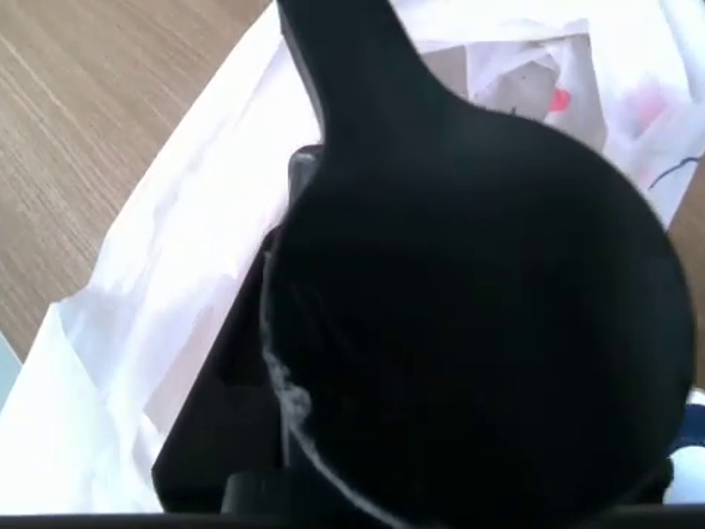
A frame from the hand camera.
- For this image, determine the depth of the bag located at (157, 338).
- 8.7 inches
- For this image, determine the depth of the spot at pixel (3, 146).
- 12.5 inches
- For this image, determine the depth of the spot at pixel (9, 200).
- 11.9 inches
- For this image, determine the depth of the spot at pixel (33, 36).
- 13.6 inches
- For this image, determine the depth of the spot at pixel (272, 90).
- 8.7 inches
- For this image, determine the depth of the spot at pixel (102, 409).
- 8.0 inches
